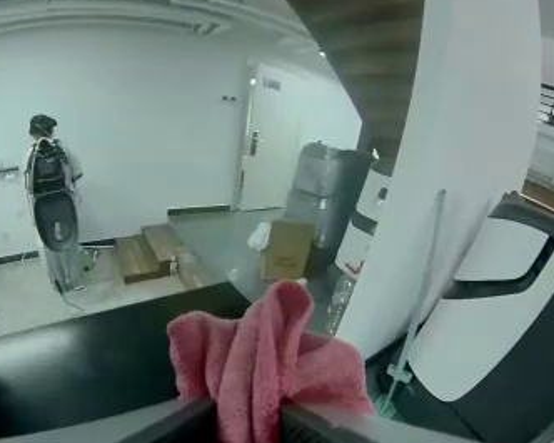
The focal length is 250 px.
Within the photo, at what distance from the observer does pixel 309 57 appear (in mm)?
3696

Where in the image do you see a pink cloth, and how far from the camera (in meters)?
[256, 355], 0.099 meters

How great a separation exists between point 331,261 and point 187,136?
7.548ft

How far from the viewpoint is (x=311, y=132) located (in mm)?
4161

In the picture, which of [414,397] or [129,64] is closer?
[414,397]

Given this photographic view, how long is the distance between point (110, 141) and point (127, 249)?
126.9cm

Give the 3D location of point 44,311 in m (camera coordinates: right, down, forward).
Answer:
(-2.017, 0.687, 1.543)

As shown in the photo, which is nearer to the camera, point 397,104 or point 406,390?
point 406,390

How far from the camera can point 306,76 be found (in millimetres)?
3775

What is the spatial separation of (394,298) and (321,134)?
3.684m

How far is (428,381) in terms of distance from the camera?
92.6cm

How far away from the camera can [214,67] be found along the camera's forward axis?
3006 mm

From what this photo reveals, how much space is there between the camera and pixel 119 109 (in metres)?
2.485

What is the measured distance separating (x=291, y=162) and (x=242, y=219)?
128.2cm

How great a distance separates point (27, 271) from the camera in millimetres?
1925

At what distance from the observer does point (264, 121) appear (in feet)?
11.946

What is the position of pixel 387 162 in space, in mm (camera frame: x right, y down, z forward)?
(752, -412, 1707)

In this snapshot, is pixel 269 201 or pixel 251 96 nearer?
pixel 251 96
